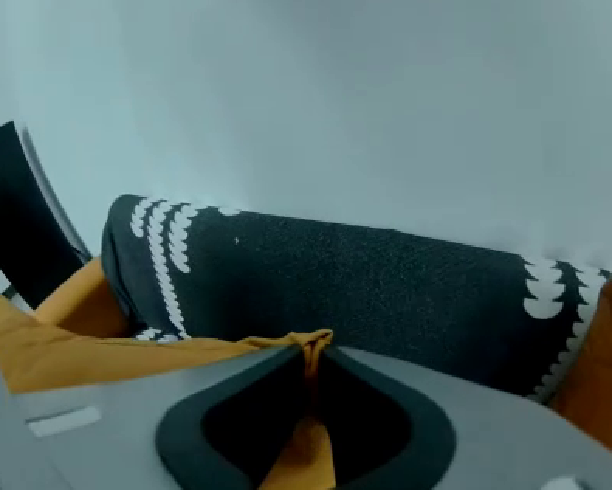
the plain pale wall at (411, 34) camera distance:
0.139 m
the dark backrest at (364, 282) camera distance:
0.238 m
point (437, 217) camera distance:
0.224 m
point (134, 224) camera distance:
0.386 m
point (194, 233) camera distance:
0.321 m
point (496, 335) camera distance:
0.184 m
